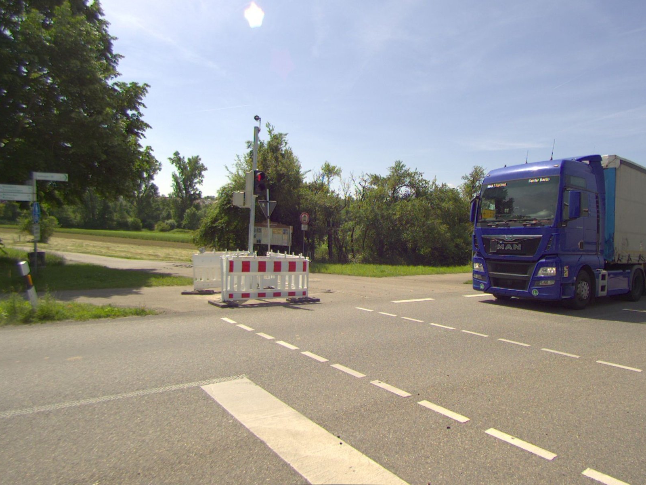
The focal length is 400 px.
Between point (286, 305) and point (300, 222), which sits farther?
point (300, 222)

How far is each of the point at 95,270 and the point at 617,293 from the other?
18.7 meters

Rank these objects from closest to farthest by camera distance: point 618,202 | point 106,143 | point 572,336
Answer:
1. point 572,336
2. point 618,202
3. point 106,143

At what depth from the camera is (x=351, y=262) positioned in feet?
67.8

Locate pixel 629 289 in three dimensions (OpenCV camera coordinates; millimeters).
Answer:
(9427, 1378, 11798)

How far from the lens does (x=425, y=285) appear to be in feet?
46.3

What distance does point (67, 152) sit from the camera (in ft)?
49.7

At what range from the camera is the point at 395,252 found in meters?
26.8

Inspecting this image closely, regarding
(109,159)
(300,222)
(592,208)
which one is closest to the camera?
(592,208)

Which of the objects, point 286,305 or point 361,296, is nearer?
point 286,305

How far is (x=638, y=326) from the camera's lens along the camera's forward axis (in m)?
7.65

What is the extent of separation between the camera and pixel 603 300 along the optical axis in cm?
1126

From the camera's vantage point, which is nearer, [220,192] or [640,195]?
[640,195]

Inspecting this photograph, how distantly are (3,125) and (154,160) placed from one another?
16.2 ft

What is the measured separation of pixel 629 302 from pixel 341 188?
617 inches

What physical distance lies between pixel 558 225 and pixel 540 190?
115 cm

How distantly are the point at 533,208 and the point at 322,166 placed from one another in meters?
13.9

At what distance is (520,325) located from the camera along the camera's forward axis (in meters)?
7.42

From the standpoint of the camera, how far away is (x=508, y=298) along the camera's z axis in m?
11.4

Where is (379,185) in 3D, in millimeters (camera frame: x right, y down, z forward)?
(3704, -3591, 25803)

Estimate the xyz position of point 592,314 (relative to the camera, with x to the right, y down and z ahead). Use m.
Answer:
(6.17, 1.58, 8.81)

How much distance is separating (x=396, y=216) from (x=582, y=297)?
14469 mm

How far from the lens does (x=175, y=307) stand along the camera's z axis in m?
8.68
